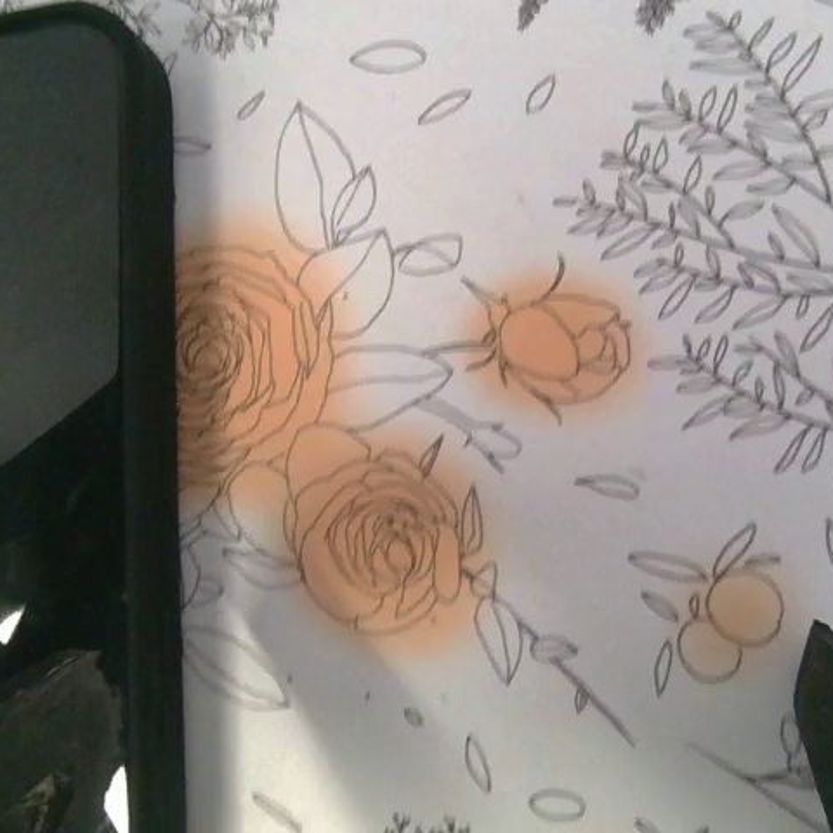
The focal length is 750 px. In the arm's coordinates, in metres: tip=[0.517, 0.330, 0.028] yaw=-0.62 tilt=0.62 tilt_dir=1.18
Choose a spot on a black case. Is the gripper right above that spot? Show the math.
Black case: at (148, 377)
Spot straight below the gripper: (486, 672)
Error right in the image ≈ -0.050 m
Error up in the image ≈ 0.044 m
Image right, in the arm's axes = (cos(yaw), sin(yaw)) = (cos(-0.62), sin(-0.62)) = (0.814, -0.581)
Image up, in the arm's axes = (-sin(yaw), cos(yaw)) = (0.581, 0.814)
Move = error right · image right + error up · image up = -0.050 · (0.814, -0.581) + 0.044 · (0.581, 0.814) = (-0.015, 0.065) m
Goal = tip + move = (0.517, 0.330) + (-0.015, 0.065) = (0.502, 0.395) m
Length of the move = √((-0.015)² + 0.065²) = 0.067 m
Lined up (within 0.02 m)? 0.067 ≥ 0.02, so no
